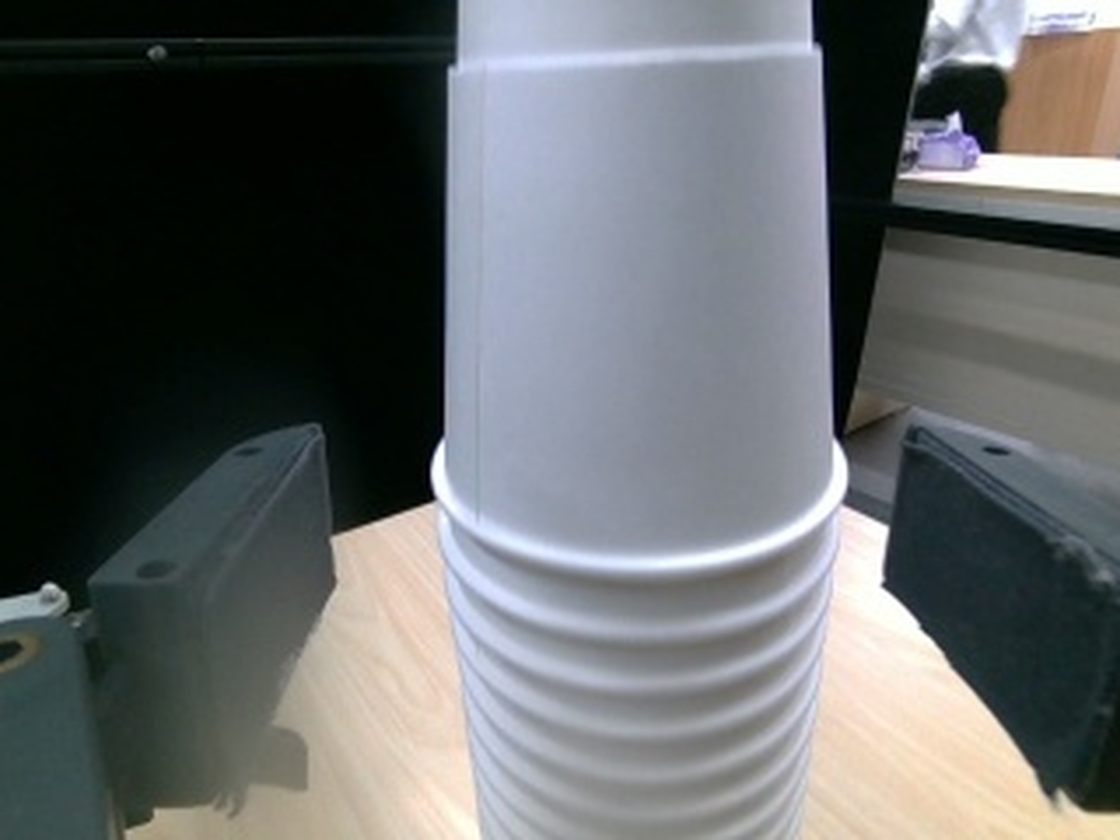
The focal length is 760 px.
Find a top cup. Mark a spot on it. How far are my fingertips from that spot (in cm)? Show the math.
Where the fingertips would meet: pixel (601, 463), depth ≈ 11.2 cm
Top cup: pixel (638, 264), depth ≈ 11.5 cm
Forward = object depth - fingertip depth = 11.5 - 11.2 = 0.3 cm
Right of the fingertips ≈ 0.6 cm
Down from the fingertips ≈ -3.0 cm
Straight-line distance = sqrt(forward^2 + right^2 + down^2) = sqrt(0.3^2 + 0.6^2 + (-3.0)^2) = 3.1 cm
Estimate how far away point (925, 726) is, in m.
0.383
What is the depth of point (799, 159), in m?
0.120
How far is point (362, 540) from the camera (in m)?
0.576
